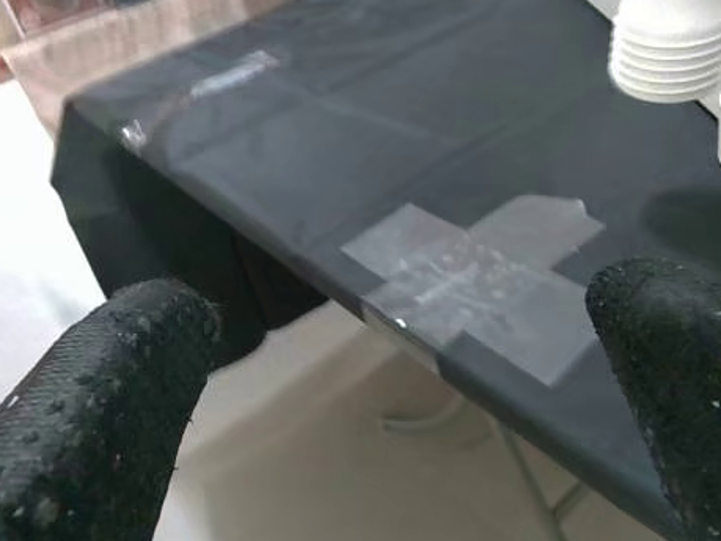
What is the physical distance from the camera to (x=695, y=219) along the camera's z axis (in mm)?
314

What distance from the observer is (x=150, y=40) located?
130.9 cm

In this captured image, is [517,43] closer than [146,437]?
No

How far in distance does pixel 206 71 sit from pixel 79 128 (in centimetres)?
19.9

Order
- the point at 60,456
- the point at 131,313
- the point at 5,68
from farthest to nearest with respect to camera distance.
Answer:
the point at 5,68
the point at 131,313
the point at 60,456

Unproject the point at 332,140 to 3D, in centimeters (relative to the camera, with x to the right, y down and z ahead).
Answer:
(-2.1, -9.8, 48.1)

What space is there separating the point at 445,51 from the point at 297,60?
0.529 feet

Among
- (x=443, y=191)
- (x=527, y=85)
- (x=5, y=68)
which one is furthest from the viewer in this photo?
(x=5, y=68)

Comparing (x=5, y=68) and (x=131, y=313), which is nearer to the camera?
(x=131, y=313)

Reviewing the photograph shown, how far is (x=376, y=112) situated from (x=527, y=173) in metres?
0.16

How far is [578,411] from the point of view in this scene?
24.7 centimetres

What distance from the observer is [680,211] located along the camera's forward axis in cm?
32.1

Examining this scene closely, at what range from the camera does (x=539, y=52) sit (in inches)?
20.54

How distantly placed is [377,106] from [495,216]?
0.629ft

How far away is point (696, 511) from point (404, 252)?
280 millimetres

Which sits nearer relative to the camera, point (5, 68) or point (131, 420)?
point (131, 420)

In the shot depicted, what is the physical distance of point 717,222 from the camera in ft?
1.01

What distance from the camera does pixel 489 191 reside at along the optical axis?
38.0 centimetres

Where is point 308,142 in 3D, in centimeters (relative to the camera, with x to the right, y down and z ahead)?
(-3.9, -9.8, 48.7)

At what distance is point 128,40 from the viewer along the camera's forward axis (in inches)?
50.48

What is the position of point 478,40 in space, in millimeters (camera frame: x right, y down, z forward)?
(108, -210, 573)

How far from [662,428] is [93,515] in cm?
7.0

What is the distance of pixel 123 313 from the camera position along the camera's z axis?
82 mm
